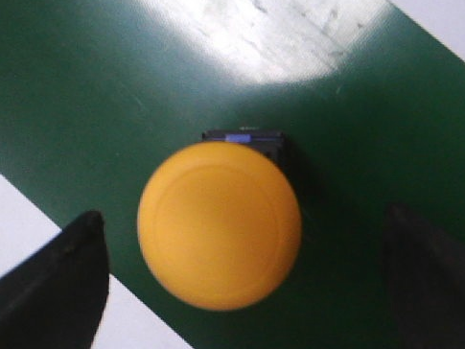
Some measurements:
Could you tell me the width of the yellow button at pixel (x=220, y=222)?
around 0.035 m
